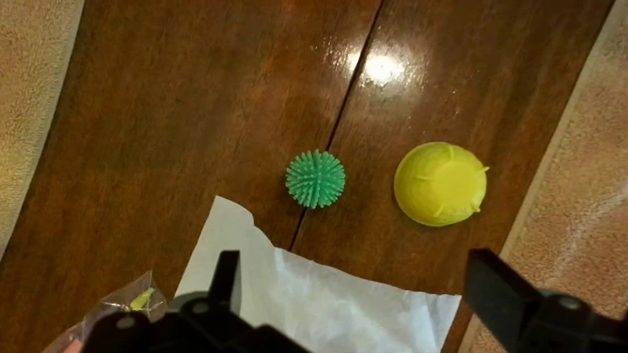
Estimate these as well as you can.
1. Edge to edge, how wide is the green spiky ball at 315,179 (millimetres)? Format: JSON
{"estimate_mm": 37}
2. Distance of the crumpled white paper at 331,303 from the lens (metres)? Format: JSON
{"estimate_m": 0.269}
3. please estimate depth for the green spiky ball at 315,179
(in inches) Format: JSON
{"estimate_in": 10.3}
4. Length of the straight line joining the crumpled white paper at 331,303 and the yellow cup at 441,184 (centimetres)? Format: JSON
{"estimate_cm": 10.1}
